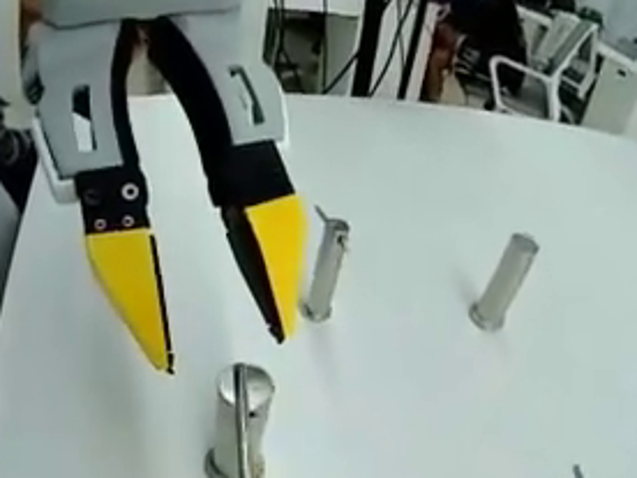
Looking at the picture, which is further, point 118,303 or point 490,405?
point 490,405

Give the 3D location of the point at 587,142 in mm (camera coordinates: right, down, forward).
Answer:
(465, -171, 737)

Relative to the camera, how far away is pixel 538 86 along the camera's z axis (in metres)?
2.096

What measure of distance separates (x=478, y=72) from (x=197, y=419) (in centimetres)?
220.3

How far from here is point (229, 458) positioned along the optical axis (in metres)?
0.182

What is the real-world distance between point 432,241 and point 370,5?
1.986 feet

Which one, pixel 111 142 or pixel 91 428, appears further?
pixel 91 428

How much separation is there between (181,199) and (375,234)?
149mm

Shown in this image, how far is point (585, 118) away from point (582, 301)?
3.317 metres

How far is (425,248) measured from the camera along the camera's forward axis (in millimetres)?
368

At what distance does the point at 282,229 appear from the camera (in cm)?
16.5

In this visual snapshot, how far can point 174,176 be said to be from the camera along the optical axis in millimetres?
389

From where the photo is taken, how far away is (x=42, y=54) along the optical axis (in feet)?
0.467

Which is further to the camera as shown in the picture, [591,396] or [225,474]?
[591,396]

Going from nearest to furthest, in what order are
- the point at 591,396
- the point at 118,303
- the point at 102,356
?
1. the point at 118,303
2. the point at 102,356
3. the point at 591,396

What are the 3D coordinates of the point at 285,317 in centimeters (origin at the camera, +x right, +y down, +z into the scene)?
(-1.1, 2.6, 16.2)

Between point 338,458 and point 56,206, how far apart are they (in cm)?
26.9

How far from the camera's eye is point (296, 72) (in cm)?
245.5

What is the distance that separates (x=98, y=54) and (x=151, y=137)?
0.303 m

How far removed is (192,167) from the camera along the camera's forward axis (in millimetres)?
404

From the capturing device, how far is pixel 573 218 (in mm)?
477

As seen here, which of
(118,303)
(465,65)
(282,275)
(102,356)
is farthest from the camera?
(465,65)

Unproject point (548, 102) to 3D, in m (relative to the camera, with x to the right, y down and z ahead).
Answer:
(1.079, -0.634, 2.033)
